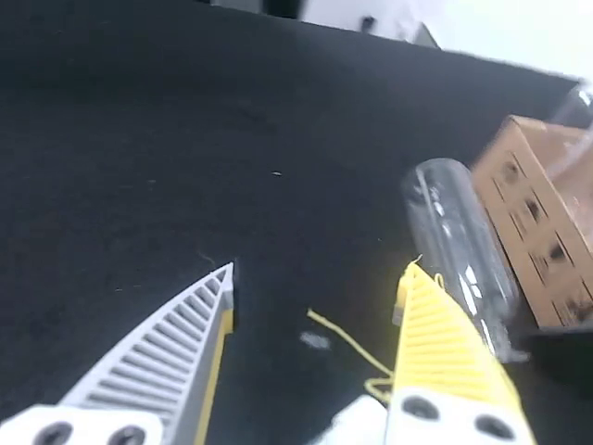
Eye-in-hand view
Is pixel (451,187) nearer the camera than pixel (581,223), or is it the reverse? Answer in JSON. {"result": "pixel (451,187)"}
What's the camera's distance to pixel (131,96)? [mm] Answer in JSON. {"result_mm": 266}
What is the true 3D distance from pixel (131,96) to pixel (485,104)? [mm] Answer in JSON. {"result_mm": 297}
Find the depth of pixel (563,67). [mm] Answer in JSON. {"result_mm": 918}
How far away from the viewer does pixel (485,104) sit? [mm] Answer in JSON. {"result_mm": 376}
